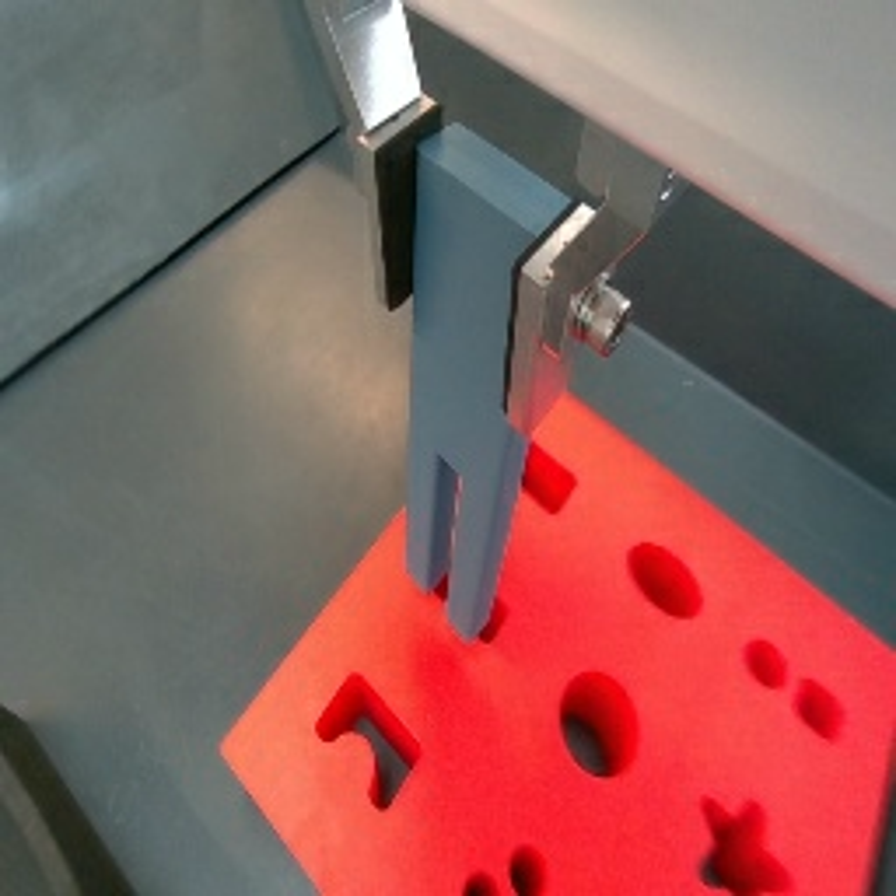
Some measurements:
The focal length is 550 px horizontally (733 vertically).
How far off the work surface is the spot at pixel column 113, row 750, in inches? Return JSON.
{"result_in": 0.0}
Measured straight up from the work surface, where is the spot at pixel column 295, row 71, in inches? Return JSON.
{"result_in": 1.6}
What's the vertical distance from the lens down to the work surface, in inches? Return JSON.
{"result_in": 11.6}
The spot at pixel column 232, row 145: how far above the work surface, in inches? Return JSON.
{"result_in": 1.1}
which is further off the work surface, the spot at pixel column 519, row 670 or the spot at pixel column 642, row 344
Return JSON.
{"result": "spot at pixel column 519, row 670"}
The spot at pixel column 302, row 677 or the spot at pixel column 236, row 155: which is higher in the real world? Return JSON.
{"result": "spot at pixel column 302, row 677"}
